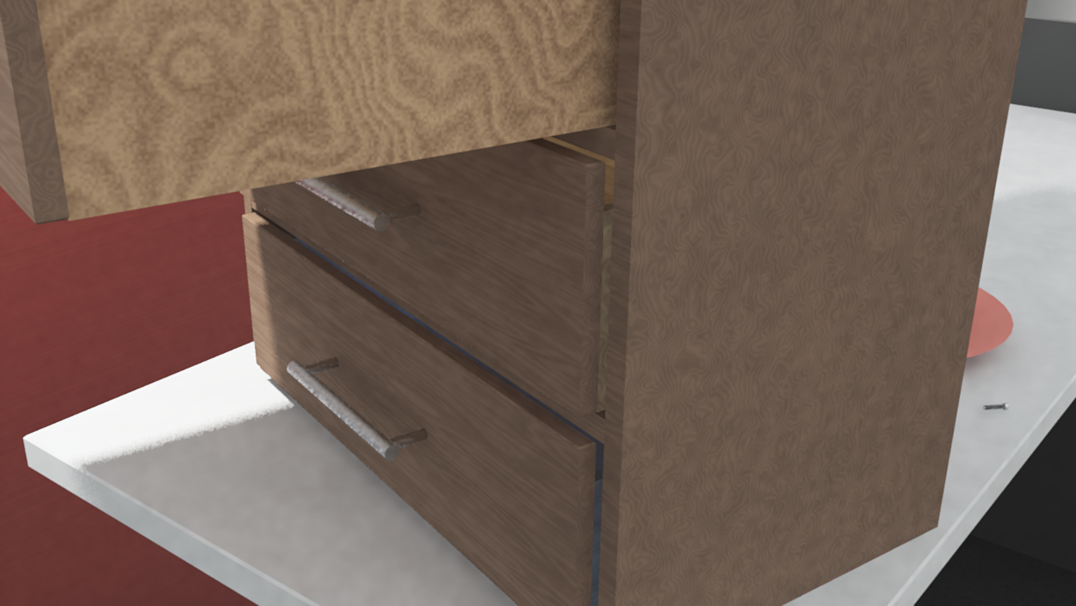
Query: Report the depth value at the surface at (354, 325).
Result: I'd say 83.5 cm.
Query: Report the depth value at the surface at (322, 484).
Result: I'd say 88.1 cm.
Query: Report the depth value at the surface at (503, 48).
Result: I'd say 51.8 cm.
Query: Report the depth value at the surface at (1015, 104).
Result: I'd say 203.2 cm.
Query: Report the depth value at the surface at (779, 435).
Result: I'd say 69.1 cm.
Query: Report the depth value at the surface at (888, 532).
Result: I'd say 79.9 cm.
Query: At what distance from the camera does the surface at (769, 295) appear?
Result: Its depth is about 64.3 cm.
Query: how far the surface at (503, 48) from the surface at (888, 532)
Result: Estimated: 46.5 cm.
